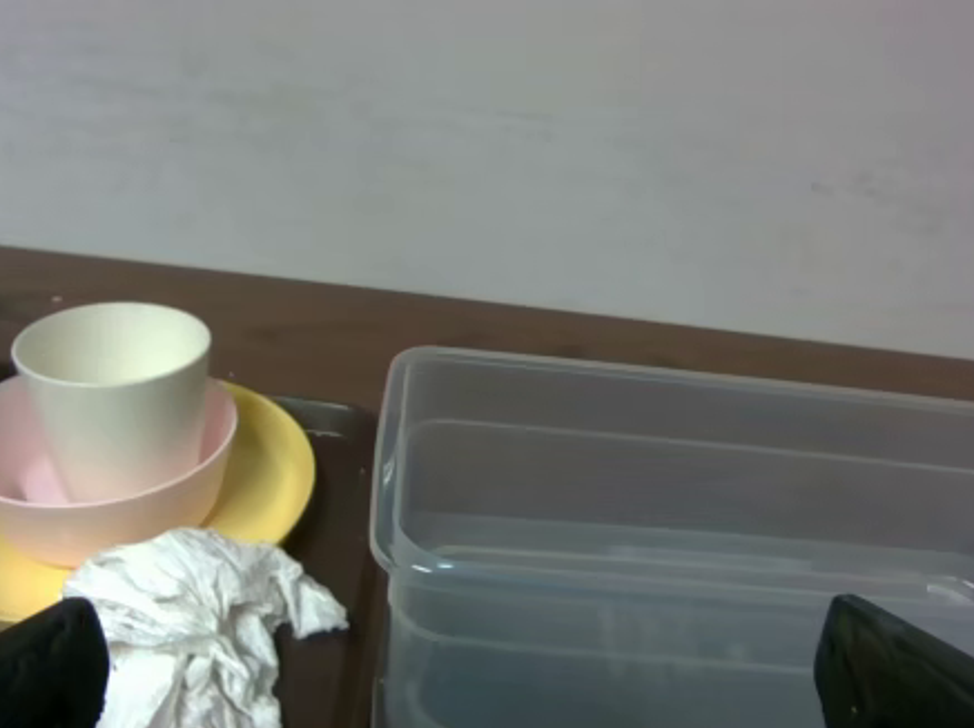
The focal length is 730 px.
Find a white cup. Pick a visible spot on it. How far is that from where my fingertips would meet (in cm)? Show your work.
Where the fingertips would meet: at (446, 662), depth: about 9.5 cm
White cup: at (110, 357), depth: about 31.6 cm
Forward = object depth - fingertip depth = 31.6 - 9.5 = 22.1 cm
Right of the fingertips: about -14.8 cm
Down from the fingertips: about -5.2 cm
Straight-line distance = sqrt(forward^2 + right^2 + down^2) = sqrt(22.1^2 + (-14.8)^2 + (-5.2)^2) = 27.1 cm
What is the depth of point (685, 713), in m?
0.234
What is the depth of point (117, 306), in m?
0.319
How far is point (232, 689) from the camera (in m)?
0.247
